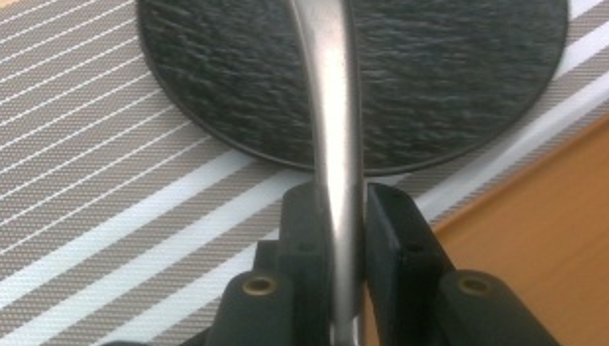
Prompt: Which is farther out, the spot at pixel 309,254 or the spot at pixel 513,288?
Response: spot at pixel 513,288

Prompt: What's the spatial distance between the spot at pixel 309,254 and the spot at pixel 46,268? In cm, please. Digits only.
Response: 15.3

Prompt: When you look at this picture and think about how far things are from the camera, which would you say is nearer, the spot at pixel 46,268 or the spot at pixel 598,83?
Response: spot at pixel 46,268

